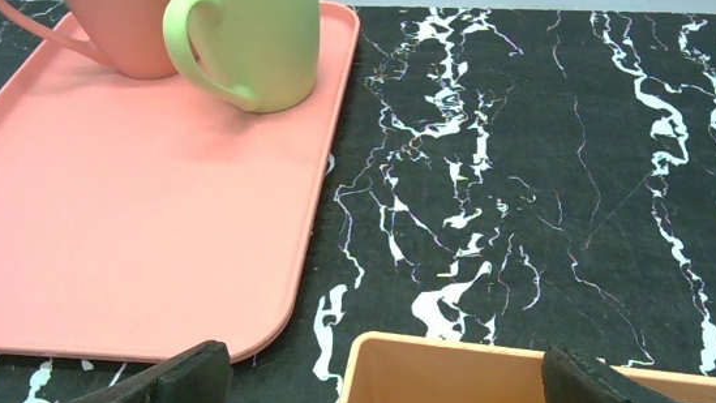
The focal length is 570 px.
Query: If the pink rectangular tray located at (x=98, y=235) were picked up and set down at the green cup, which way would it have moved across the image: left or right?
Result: right
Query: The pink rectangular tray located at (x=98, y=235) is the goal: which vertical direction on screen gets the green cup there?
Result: down
